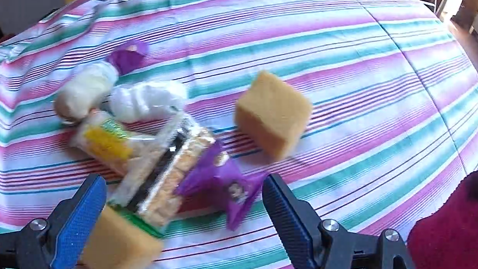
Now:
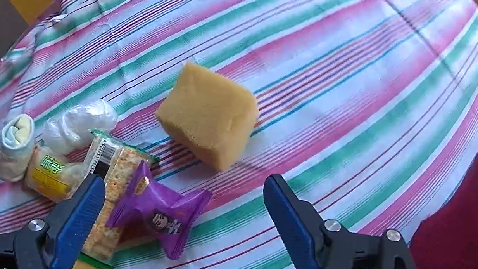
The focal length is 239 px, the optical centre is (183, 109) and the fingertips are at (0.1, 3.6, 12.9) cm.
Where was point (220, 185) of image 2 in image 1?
[275, 172]
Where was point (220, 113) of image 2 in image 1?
[290, 114]
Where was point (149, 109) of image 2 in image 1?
[217, 100]
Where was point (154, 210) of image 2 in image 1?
[233, 180]
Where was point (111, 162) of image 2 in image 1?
[188, 136]
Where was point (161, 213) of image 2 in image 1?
[237, 183]
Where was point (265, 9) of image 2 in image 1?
[317, 43]
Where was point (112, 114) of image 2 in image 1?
[186, 97]
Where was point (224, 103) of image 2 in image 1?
[295, 107]
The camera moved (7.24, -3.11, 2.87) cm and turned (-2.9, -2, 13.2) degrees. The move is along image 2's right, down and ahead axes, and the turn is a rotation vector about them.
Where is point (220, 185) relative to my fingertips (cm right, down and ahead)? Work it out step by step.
Same point in image 1: (275, 172)
Lens distortion: too large to triangulate
Estimated depth ≈ 17.3 cm
Right of the camera ≈ 2.7 cm
Down from the camera ≈ 5.8 cm
From the fingertips = (right, down, depth) - fingertips = (2.7, 5.8, 17.3) - (0.1, 3.6, 12.9) = (2.6, 2.2, 4.4) cm
Would the fingertips close on that exact spot? no
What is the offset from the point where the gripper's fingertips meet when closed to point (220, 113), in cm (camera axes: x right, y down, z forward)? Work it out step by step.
Same point in image 1: (290, 114)
Lens distortion: too large to triangulate
Estimated depth ≈ 16.2 cm
Right of the camera = (x - centre x) × depth / focal length = (220 - 183) × 16.2 / 239 = 2.5 cm
Down from the camera = (y - centre y) × depth / focal length = (113 - 109) × 16.2 / 239 = 0.3 cm
From the fingertips = (right, down, depth) - fingertips = (2.5, 0.3, 16.2) - (0.1, 3.6, 12.9) = (2.4, -3.3, 3.3) cm
Would the fingertips close on that exact spot? no
